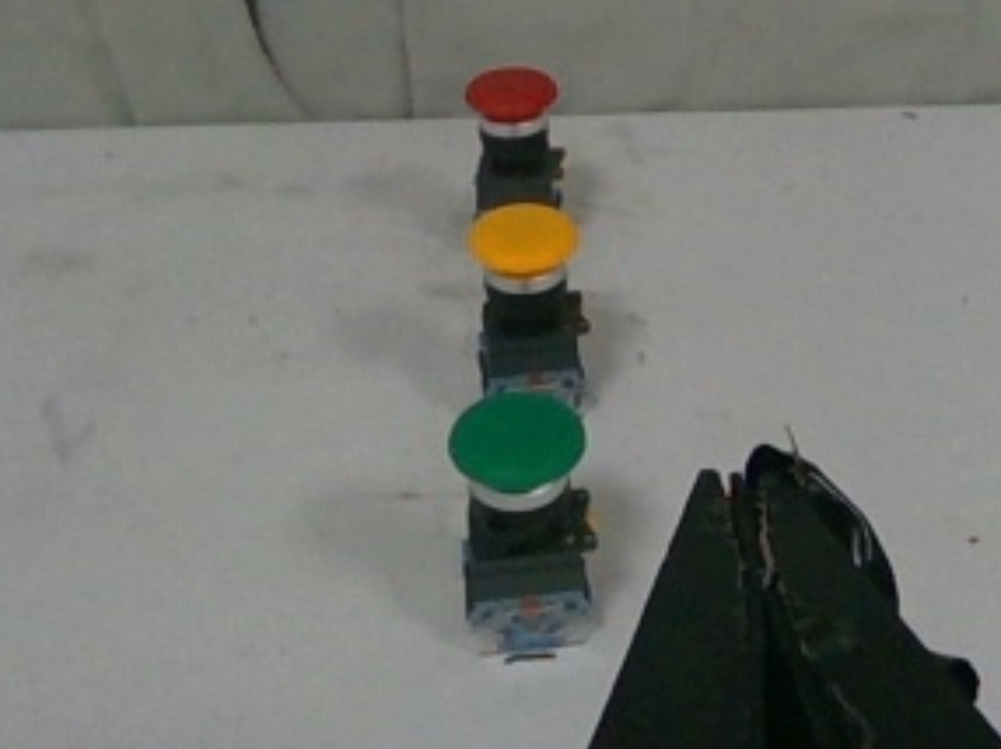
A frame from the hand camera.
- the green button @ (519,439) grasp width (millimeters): 36
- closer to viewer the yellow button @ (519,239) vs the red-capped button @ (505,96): yellow button
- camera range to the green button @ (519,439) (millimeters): 381
